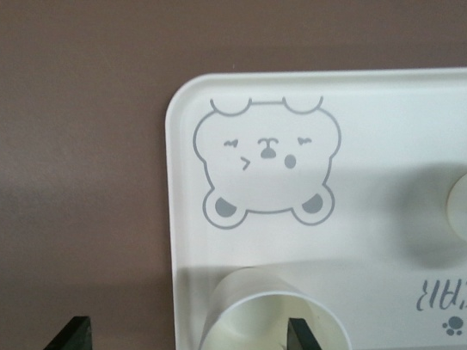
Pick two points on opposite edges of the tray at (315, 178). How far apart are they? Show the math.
Real size ≈ 20.4 cm
Edges: (171, 231), (448, 224)
Apparent size = √((448 − 171)² + (231 − 224)²) = 277 px
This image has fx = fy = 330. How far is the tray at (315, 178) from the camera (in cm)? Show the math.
Depth = focal length × real size / apparent size = 330 × 20.4 / 277 = 24.3 cm
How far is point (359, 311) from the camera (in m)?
0.248
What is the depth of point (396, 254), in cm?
24.5
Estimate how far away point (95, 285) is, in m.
0.241
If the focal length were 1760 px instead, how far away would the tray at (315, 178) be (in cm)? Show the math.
Depth = focal length × real size / apparent size = 1760 × 20.4 / 277 = 129.6 cm
